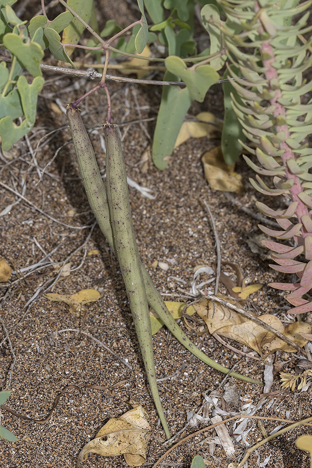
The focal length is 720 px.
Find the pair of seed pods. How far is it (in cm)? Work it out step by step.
Position in the image: (127, 247)
Opposite edges: (71, 104), (169, 436)
Span in the image = sqrt((169 - 71)^2 + (436 - 104)^2) = 346 px
Real span ≈ 9.6 cm
Distance = focal length * real span / span in the image = 720 * 9.6 / 346 = 20.0 cm
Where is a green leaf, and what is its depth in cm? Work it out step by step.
Position in the image: (231, 123)
Opposite edges: (230, 66), (232, 163)
Span in the image = sqrt((232 - 230)^2 + (163 - 66)^2) = 97 px
Real span ≈ 3.4 cm
Distance = focal length * real span / span in the image = 720 * 3.4 / 97 = 25.2 cm
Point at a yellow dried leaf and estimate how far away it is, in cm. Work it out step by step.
Position in the image: (75, 299)
Opposite edges: (46, 298), (99, 298)
Span in the image = 99 - 46 = 53 px
Real span ≈ 1.8 cm
Distance = focal length * real span / span in the image = 720 * 1.8 / 53 = 24.5 cm
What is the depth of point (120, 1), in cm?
33.3
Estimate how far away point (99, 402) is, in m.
0.22
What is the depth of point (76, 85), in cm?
30.2
